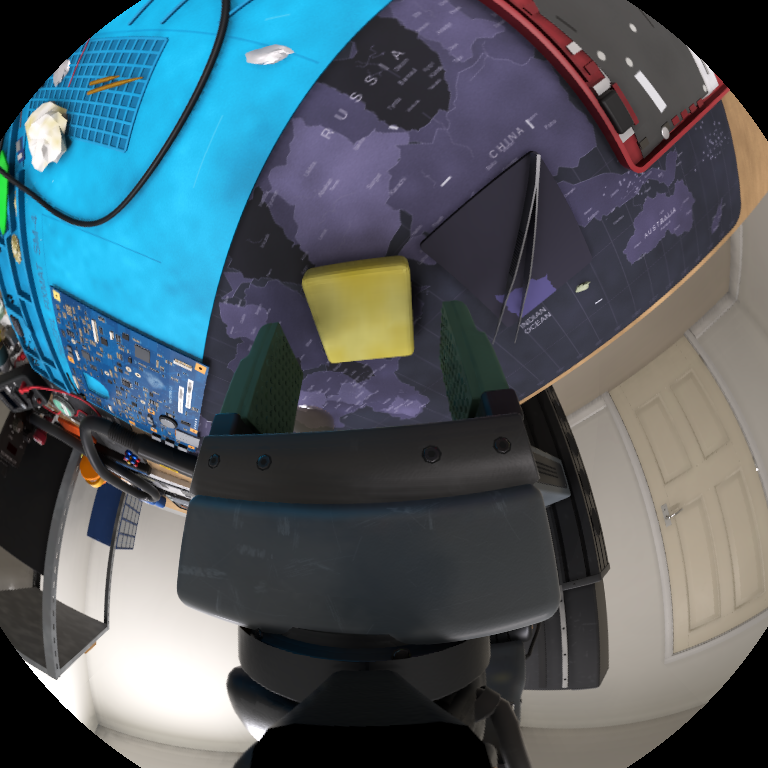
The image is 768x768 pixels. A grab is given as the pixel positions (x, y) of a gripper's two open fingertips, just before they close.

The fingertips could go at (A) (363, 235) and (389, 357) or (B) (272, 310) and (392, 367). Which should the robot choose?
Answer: A

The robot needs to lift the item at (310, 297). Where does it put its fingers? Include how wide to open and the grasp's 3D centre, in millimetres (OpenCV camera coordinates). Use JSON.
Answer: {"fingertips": [[300, 317], [430, 301]], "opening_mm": 76, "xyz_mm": [-12, -43, 150]}

